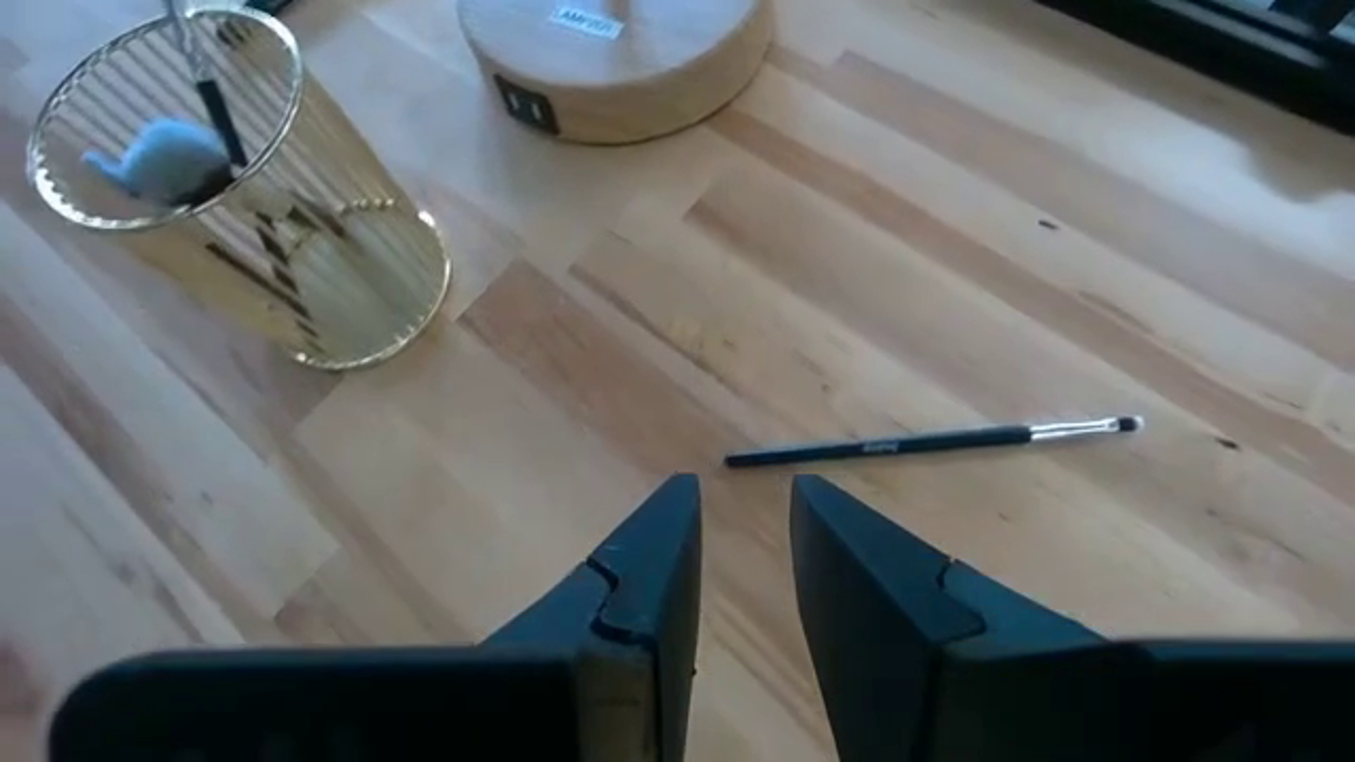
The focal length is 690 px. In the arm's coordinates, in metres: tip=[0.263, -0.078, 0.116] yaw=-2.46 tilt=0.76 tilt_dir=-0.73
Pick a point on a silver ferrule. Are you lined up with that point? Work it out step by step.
Silver ferrule: pixel (1046, 432)
Going straight down, the gripper lands at: (782, 587)
Gap right in the picture ≈ 0.094 m
Gap up in the picture ≈ 0.051 m
Picture right, in the arm's axes = (cos(yaw), sin(yaw)) = (cos(-2.46), sin(-2.46)) = (-0.777, -0.630)
Picture up, in the arm's axes = (-sin(yaw), cos(yaw)) = (0.630, -0.777)
Move = gap right · picture right + gap up · picture up = 0.094 · (-0.777, -0.630) + 0.051 · (0.630, -0.777) = (-0.041, -0.099) m
New position = tip + move = (0.263, -0.078) + (-0.041, -0.099) = (0.222, -0.177) m
Distance to move = √((-0.041)² + (-0.099)²) = 0.107 m
Lined up (within 0.02 m)? 0.107 ≥ 0.02, so no
